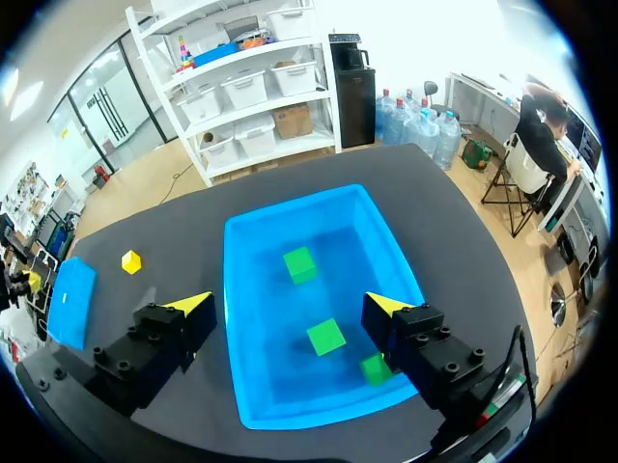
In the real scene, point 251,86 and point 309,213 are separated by 125 cm, point to point.
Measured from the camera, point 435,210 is 27 cm away.
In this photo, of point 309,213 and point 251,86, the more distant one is point 251,86.
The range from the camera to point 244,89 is 108 cm.
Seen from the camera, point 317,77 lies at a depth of 119 cm.
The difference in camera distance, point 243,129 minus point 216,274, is 111 cm.
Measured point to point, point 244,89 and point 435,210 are 131 cm apart.
